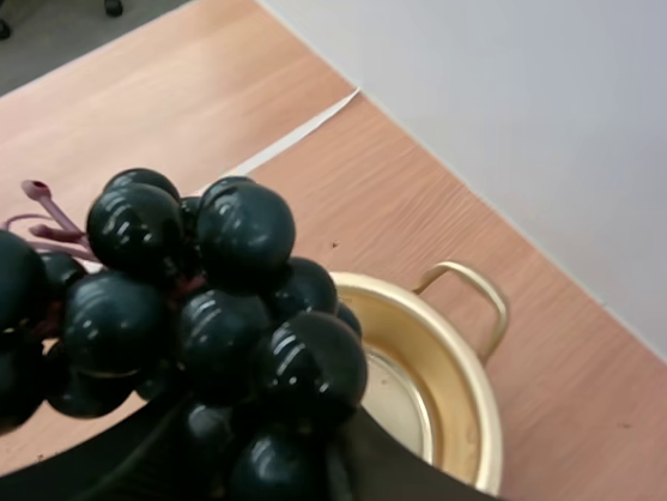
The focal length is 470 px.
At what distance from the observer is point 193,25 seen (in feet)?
1.594

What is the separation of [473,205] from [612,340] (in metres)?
0.136

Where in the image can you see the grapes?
(165, 324)

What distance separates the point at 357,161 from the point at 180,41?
0.784 feet

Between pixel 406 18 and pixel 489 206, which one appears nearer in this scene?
pixel 406 18

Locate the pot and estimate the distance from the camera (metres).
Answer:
(434,380), 0.240 metres

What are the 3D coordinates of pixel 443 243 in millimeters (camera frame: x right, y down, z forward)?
(83, -5, 356)

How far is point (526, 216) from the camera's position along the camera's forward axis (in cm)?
34.6

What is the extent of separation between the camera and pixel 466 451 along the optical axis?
0.722 ft

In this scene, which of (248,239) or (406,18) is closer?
(248,239)

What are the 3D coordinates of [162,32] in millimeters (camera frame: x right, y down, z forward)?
(-179, -227, 482)

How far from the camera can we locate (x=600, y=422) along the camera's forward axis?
0.963 ft

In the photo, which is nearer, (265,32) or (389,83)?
(389,83)

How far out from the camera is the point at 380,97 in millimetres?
414

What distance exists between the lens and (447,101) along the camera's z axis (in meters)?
0.344

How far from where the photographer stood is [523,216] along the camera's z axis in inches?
13.71

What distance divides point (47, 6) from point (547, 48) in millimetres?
1870

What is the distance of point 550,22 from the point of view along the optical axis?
0.797ft

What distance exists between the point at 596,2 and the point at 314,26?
0.274m
